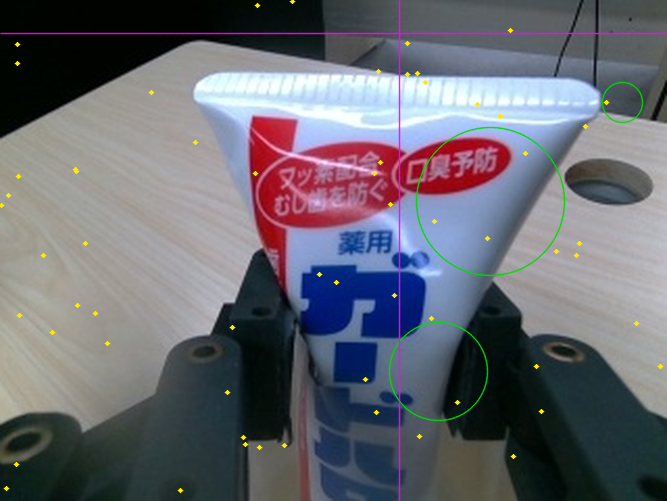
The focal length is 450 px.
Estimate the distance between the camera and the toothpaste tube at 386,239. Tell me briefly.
Close to 7.3 centimeters.
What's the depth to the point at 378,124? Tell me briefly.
6.7 centimeters, roughly.
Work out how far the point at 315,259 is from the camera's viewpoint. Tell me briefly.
Around 7.6 centimeters.
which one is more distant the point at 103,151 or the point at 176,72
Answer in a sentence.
It's the point at 176,72.
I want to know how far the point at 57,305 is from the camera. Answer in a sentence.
Its depth is about 28.9 centimeters.
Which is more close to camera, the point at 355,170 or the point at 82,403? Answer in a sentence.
It's the point at 355,170.
